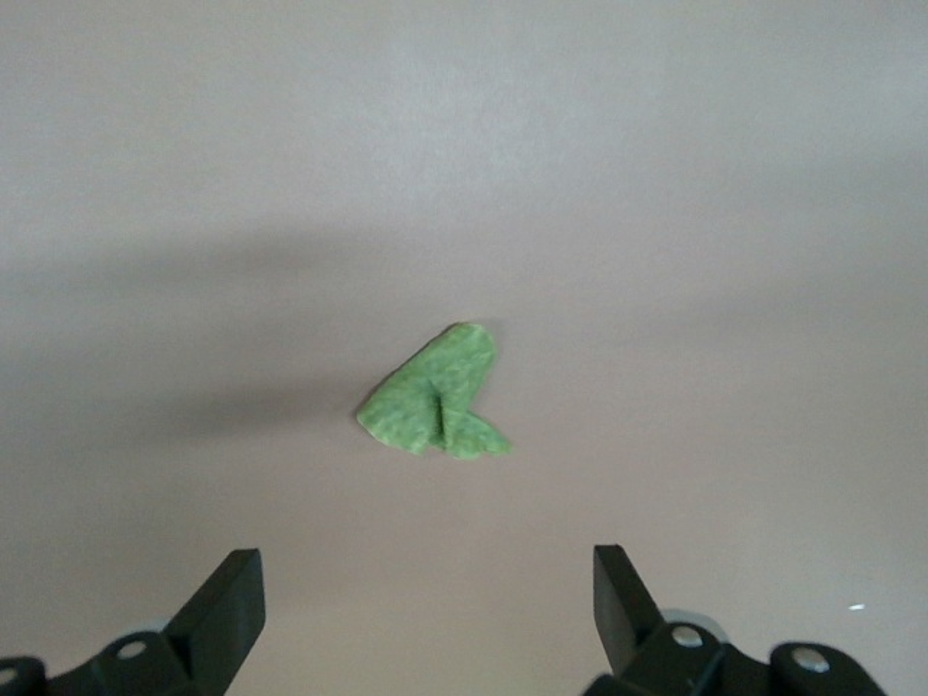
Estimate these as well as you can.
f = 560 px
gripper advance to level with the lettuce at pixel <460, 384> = 0.258 metres
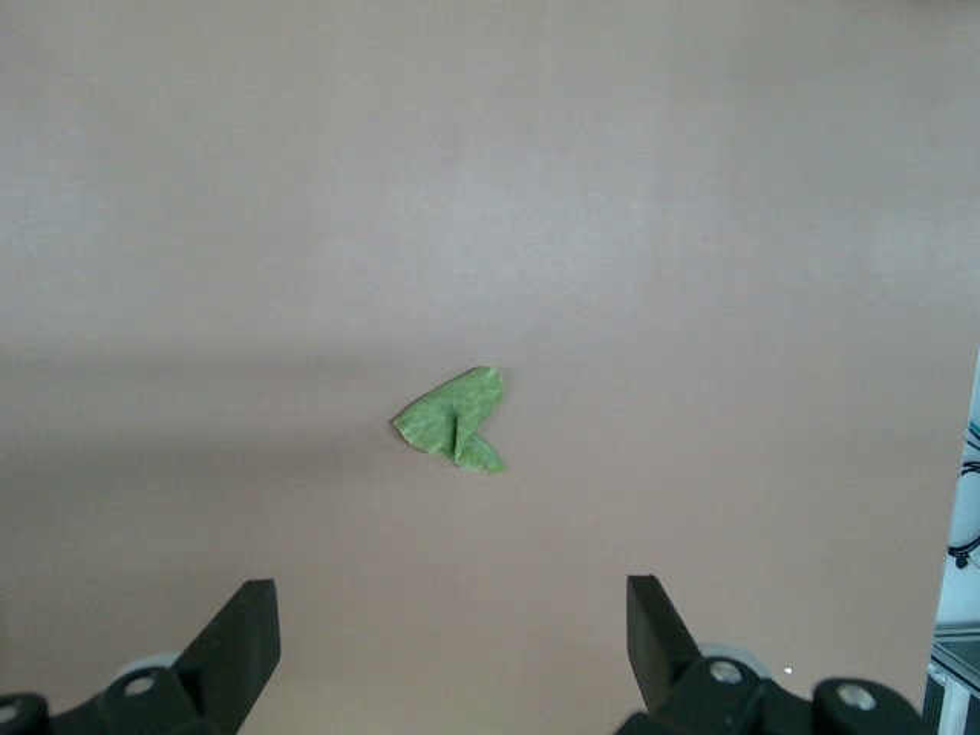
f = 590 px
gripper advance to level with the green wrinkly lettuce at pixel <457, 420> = 0.436 metres
